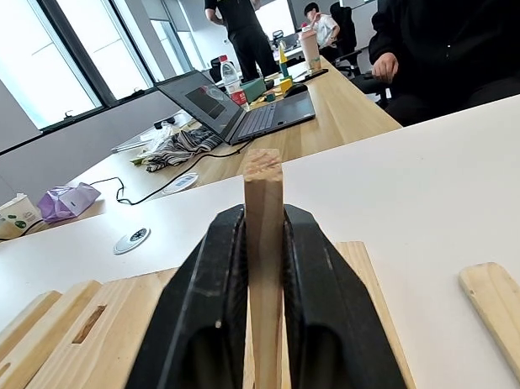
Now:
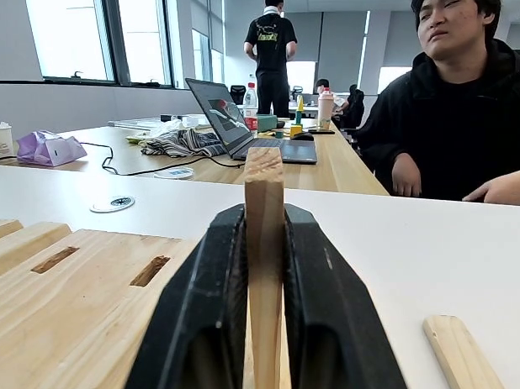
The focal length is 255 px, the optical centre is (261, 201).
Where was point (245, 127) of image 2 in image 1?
[234, 104]
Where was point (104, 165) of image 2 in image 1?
[119, 199]
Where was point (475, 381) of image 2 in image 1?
out of view
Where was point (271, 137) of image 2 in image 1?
[264, 103]
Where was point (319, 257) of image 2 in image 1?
on the gripper
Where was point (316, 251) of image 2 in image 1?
on the gripper
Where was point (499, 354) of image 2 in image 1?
out of view
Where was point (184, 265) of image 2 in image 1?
on the gripper
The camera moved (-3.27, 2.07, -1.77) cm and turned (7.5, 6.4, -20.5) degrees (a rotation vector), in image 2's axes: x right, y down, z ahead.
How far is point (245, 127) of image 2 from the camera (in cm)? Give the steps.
In image 1: (234, 104)
Lens distortion: small
Without the rotation = (234, 104) rotated by (-7.5, -6.4, 20.5) degrees = (236, 131)
Shift in x = 236 - 245 = -9 px, too small to triangulate
Depth ~ 95.6 cm
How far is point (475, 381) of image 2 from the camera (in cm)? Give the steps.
In image 1: out of view, so can't triangulate
Depth ~ 13.9 cm
